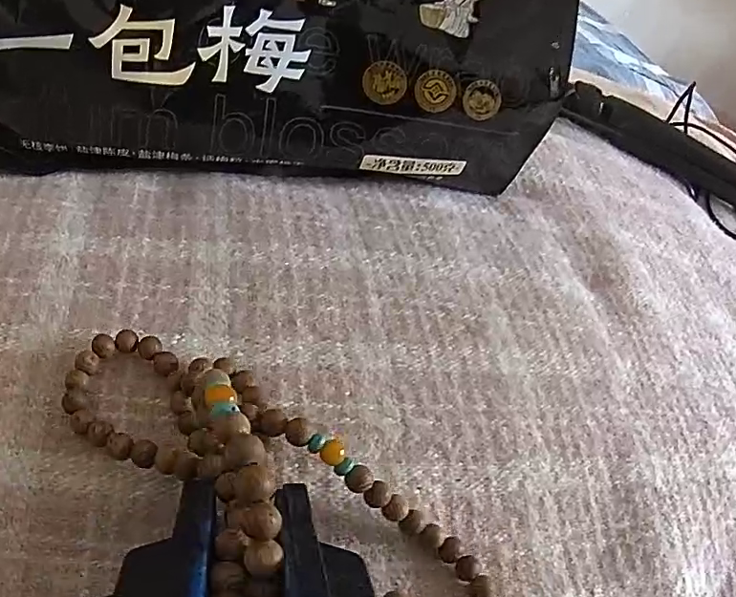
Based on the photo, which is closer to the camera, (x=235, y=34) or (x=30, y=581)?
(x=30, y=581)

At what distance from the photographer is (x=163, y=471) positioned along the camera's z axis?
0.424 feet

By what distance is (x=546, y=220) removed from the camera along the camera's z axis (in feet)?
0.871

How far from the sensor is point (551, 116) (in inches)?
9.24

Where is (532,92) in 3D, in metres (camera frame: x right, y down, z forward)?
(0.070, -0.084, 0.226)

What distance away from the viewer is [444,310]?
0.654 feet

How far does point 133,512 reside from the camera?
0.122 metres

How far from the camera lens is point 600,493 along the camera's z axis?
166 mm

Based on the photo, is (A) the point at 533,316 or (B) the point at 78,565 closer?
(B) the point at 78,565

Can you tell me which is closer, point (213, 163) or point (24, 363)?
point (24, 363)

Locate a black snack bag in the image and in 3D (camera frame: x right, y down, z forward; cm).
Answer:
(257, 7), at (-3.3, -10.2, 18.4)

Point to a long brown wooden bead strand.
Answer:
(133, 398)

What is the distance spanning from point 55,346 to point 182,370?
0.123 feet

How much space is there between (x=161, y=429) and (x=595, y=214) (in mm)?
233

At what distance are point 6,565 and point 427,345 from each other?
136mm

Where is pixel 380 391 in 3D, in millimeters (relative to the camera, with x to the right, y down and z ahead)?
(4, 26, 168)

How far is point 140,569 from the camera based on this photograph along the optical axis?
0.270 feet

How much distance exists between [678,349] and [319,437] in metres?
0.171

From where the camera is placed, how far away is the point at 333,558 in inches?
3.63
